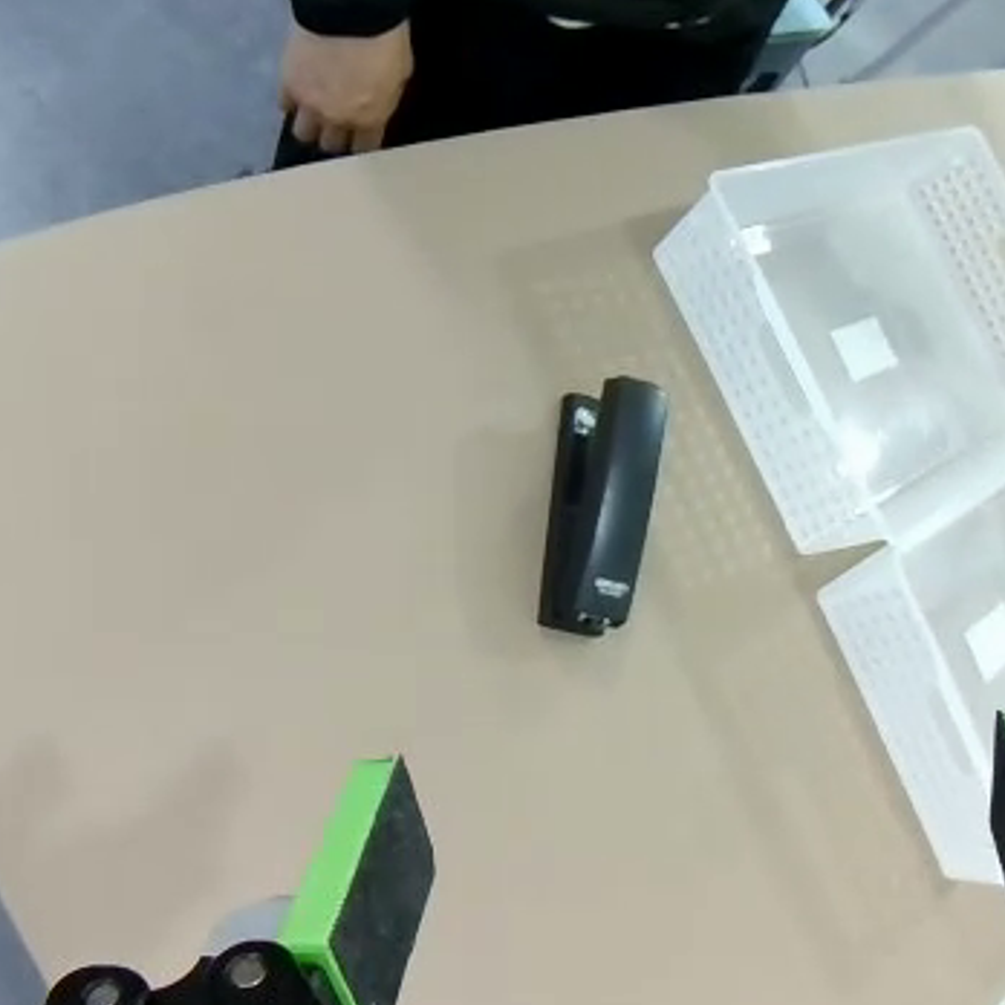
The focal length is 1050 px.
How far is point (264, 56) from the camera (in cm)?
152.0
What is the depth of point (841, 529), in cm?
53.6
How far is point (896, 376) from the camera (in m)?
0.662
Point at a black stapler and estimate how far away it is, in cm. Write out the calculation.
Position in the image: (610, 434)
Endpoints: (582, 634), (618, 380)
Size in pixels = √((618 − 582)² + (634 − 380)²) = 257 px
Physical size ≈ 11.7 cm
Distance from the camera = focal length × physical size / size in pixels = 1050 × 11.7 / 257 = 47.8 cm
